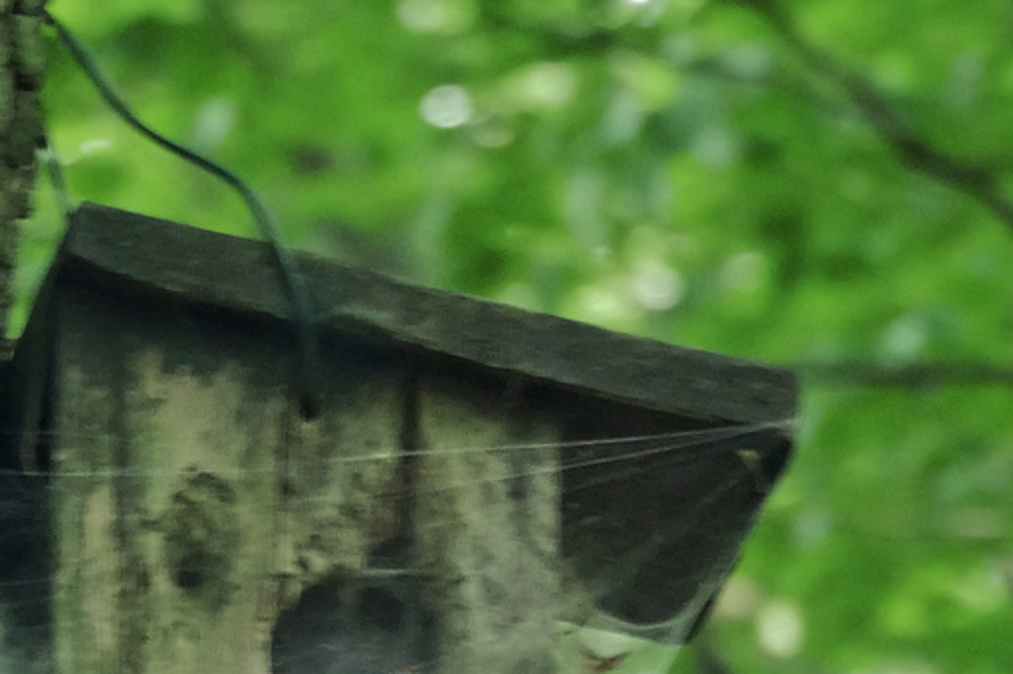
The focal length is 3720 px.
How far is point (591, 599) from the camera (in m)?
1.179
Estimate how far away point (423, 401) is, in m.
1.127
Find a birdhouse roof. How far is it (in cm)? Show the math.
Location: (544, 371)
Edges: (76, 217), (760, 506)
Size in pixels = √((760 − 76)² + (506 − 217)²) = 743 px
Real size ≈ 22.6 cm
Depth = focal length × real size / size in pixels = 3720 × 22.6 / 743 = 113.2 cm
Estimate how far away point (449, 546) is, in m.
1.122
